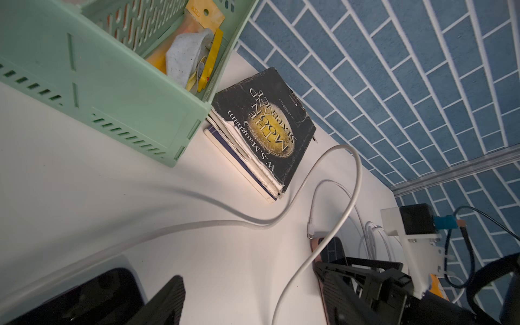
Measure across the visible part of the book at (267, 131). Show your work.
True span ≈ 14.7 cm
Endpoints: (227, 88), (298, 164)
Span in pixels = √((298 - 227)² + (164 - 88)²) = 104 px
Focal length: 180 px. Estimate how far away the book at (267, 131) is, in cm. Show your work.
Depth = focal length × true span / span in pixels = 180 × 14.7 / 104 = 25.4 cm
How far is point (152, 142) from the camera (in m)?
0.162
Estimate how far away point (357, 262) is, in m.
0.267
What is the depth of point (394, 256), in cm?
45.9
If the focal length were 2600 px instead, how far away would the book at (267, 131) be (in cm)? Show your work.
Depth = focal length × true span / span in pixels = 2600 × 14.7 / 104 = 367.5 cm
